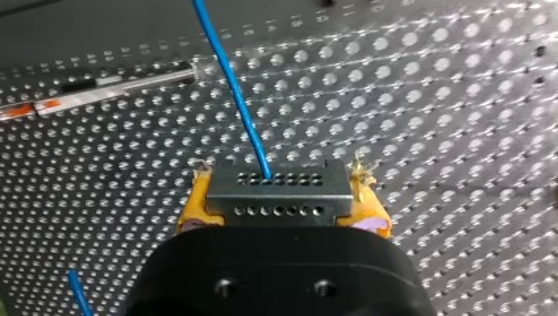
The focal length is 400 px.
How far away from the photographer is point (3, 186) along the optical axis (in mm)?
459

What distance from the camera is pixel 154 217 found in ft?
1.32

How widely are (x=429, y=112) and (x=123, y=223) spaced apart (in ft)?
1.04

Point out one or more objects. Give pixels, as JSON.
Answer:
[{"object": "thin blue cable", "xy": [238, 99]}, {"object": "grey rectangular metal connector", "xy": [277, 198]}]

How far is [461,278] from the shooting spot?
13.81 inches

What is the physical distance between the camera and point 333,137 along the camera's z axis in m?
0.32

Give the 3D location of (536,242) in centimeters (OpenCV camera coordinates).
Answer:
(20.6, 6.0, 32.0)

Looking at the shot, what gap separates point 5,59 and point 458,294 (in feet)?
1.64

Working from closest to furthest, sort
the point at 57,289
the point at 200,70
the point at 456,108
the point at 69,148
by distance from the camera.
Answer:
the point at 456,108 < the point at 200,70 < the point at 69,148 < the point at 57,289

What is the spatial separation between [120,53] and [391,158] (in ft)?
0.84

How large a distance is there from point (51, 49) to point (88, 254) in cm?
22.2

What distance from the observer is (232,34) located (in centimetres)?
32.2

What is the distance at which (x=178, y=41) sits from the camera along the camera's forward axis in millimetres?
339

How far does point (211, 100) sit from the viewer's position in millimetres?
346

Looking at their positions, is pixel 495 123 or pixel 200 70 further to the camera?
pixel 200 70

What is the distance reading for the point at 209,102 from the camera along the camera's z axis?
34.7 centimetres

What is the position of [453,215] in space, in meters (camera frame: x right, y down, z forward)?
(0.145, 0.039, 0.334)

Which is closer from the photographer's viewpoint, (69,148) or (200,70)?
(200,70)
